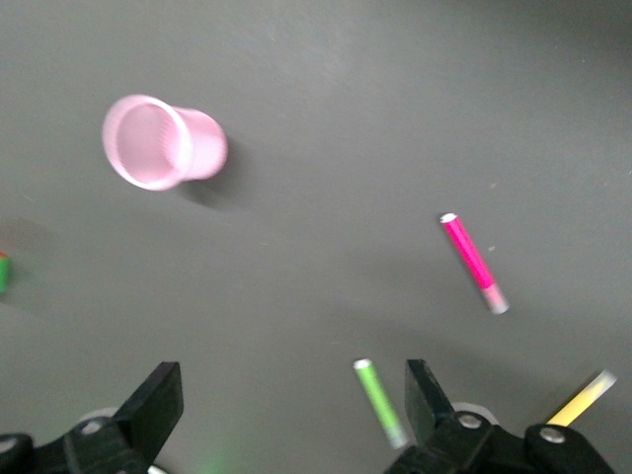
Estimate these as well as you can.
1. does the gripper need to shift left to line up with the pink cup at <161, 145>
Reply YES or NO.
YES
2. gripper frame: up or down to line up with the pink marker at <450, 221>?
up
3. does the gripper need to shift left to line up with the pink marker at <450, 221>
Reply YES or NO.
NO
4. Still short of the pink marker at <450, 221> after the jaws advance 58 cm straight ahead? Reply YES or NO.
NO
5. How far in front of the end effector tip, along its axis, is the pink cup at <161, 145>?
307 mm
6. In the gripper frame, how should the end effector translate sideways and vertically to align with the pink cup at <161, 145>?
left by 180 mm, up by 151 mm
